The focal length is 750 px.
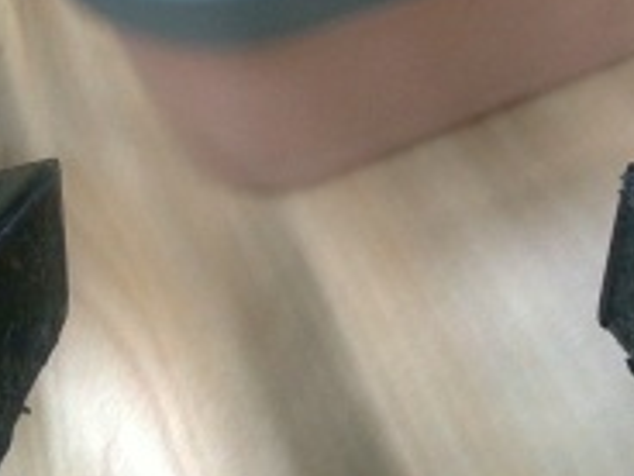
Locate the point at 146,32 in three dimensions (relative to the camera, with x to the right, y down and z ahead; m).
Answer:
(-0.028, -0.033, 0.117)

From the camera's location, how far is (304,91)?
0.15 metres

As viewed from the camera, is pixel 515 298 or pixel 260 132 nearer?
pixel 260 132

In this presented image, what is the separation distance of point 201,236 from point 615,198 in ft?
0.34

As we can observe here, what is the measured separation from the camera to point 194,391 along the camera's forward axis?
0.571 ft

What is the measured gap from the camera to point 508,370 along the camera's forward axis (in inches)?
6.86

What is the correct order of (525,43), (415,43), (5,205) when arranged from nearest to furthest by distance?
(5,205) < (415,43) < (525,43)

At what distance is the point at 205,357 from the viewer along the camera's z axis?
177 millimetres

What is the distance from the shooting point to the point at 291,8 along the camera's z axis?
0.367 feet

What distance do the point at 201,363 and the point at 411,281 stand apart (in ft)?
0.17

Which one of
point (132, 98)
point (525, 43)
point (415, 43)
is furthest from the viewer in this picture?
point (132, 98)

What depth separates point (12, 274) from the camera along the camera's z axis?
0.259 ft

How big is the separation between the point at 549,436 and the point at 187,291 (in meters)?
0.09

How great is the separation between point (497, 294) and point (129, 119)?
0.11 meters

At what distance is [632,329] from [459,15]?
7.1 centimetres

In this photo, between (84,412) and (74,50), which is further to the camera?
(74,50)

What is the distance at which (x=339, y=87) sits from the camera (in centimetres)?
14.9

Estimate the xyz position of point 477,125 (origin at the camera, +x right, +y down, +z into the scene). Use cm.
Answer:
(4.1, -2.9, 19.7)

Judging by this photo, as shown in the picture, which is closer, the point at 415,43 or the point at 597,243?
the point at 415,43

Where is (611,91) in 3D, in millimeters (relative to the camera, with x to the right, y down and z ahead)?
(77, -39, 200)

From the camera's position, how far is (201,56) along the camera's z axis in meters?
0.13

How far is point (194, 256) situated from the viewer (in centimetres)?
18.6

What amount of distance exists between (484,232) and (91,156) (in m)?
0.10
